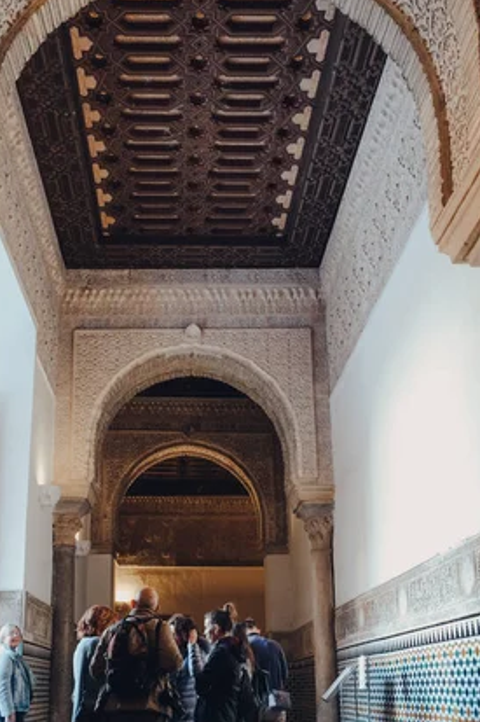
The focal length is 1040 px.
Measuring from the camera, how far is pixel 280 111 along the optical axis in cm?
785

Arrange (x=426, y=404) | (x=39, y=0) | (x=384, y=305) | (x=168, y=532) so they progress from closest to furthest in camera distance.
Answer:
(x=39, y=0), (x=426, y=404), (x=384, y=305), (x=168, y=532)

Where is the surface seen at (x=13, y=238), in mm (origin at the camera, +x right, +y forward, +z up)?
(-1699, 7766, 915)

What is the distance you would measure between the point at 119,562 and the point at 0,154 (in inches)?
480

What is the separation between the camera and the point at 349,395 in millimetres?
9152

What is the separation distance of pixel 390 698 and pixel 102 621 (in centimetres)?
292

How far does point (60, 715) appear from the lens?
9.33 m

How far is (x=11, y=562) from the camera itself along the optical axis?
8191 millimetres

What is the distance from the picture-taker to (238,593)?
60.0ft

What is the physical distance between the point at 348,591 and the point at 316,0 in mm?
5106

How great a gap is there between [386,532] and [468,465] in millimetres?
2266

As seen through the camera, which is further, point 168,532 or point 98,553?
point 168,532

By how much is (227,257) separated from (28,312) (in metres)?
2.45

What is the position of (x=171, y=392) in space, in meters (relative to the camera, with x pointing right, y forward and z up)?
(-0.97, 14.80, -0.45)

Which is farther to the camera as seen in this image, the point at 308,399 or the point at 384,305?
the point at 308,399

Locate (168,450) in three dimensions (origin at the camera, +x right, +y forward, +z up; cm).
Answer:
(-104, 1509, -129)

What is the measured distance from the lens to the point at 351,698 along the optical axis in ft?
29.5

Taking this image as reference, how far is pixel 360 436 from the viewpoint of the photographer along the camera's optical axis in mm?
8665

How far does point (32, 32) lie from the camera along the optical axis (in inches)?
196

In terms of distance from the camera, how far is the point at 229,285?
10358 millimetres

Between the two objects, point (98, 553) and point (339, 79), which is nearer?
point (339, 79)

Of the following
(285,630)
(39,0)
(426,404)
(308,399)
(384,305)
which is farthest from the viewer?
(285,630)

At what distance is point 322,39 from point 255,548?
12.8m
